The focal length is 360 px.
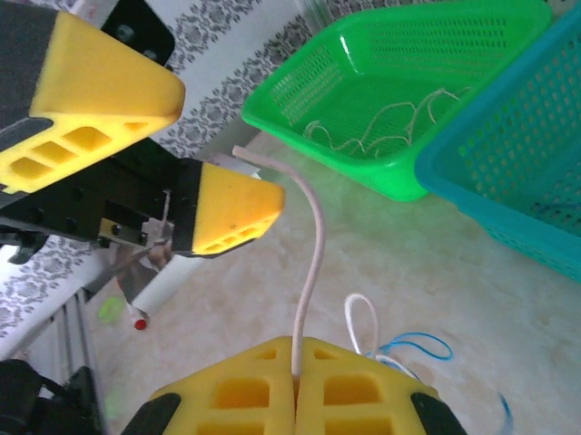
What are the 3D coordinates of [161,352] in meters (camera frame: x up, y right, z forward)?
(-0.170, -0.168, 0.460)

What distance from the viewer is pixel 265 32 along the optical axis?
714 millimetres

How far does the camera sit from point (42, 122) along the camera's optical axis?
9.4cm

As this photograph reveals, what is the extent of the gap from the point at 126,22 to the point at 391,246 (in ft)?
0.996

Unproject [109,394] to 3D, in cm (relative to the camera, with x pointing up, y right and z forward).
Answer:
(-22.5, -23.5, 45.8)

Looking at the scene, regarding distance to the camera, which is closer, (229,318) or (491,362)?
(491,362)

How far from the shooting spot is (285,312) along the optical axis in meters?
0.397

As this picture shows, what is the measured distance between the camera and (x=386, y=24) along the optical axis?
530mm

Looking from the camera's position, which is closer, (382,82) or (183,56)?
(382,82)

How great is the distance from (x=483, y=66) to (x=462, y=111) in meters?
0.199

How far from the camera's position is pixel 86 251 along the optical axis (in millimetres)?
669

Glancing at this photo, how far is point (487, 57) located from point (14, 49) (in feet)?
1.557

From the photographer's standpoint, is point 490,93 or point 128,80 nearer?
point 128,80

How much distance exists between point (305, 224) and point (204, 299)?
6.68 inches

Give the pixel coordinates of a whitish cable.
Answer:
(318, 245)

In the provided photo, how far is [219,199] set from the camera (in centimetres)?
21.5

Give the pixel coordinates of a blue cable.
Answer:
(418, 344)

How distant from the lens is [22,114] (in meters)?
0.091

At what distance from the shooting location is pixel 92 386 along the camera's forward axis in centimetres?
47.8
